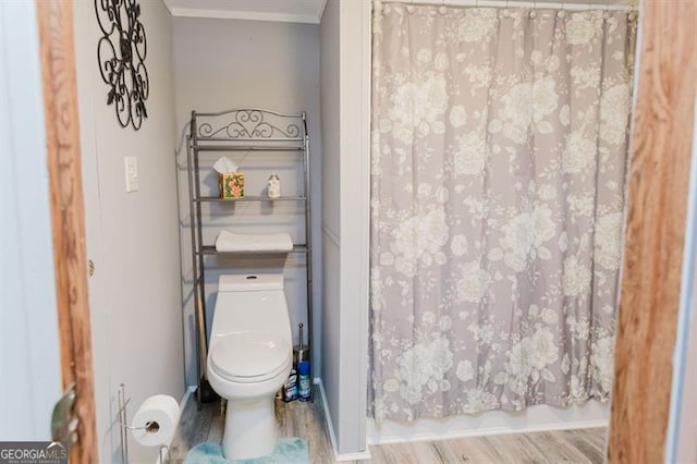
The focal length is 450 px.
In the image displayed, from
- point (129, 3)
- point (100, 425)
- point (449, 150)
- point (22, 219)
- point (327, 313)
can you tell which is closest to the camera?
point (22, 219)

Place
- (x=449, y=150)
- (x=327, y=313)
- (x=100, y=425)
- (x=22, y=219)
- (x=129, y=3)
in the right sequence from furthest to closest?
(x=327, y=313)
(x=449, y=150)
(x=129, y=3)
(x=100, y=425)
(x=22, y=219)

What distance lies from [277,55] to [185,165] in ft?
2.81

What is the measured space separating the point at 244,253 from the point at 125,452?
1269 millimetres

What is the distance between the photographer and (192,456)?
2199mm

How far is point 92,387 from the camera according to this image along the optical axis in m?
0.69

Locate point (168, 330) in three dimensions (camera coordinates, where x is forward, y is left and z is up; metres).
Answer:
(2.37, 0.96, -0.52)

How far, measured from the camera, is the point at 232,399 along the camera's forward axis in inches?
82.1

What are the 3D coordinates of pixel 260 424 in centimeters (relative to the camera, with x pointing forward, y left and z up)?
(220, 43, -95)

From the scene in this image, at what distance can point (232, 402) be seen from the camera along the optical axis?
2184 mm

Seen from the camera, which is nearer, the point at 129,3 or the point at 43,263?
the point at 43,263

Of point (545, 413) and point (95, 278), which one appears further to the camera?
point (545, 413)

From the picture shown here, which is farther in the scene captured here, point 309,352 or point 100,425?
point 309,352

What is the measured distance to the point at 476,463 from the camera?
2.18m

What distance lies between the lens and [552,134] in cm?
222

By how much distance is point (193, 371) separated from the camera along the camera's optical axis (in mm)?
2836

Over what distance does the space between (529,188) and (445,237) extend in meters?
0.50

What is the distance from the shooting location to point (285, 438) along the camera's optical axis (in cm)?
236

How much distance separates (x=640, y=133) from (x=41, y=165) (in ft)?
2.80

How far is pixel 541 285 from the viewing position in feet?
7.63

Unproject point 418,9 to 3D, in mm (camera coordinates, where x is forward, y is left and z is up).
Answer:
(2064, -325, 1030)

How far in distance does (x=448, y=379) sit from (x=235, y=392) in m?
1.07

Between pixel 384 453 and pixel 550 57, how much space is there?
7.00 feet
